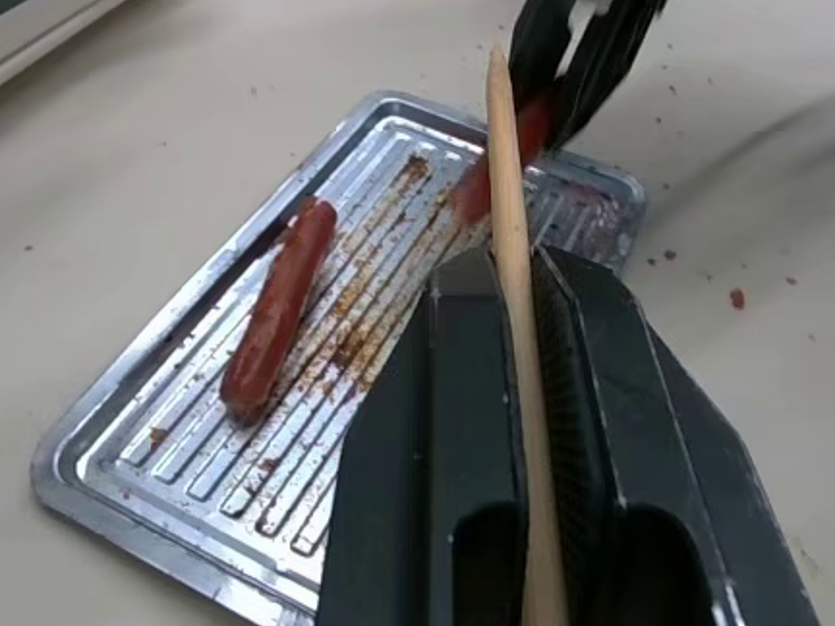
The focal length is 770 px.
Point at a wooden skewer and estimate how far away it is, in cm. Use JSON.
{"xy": [547, 611], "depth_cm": 6.6}
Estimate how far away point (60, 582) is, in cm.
20.5
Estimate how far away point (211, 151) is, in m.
0.324
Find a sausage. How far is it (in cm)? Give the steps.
Position in the image: (263, 348)
Edges: (258, 301), (300, 319)
Size in the image = sqrt((300 - 258)**2 + (319 - 301)**2) = 46 px
Physical size ~ 1.6 cm
Depth = focal length * physical size / size in the image = 770 * 1.6 / 46 = 26.8 cm
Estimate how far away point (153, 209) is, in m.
0.297
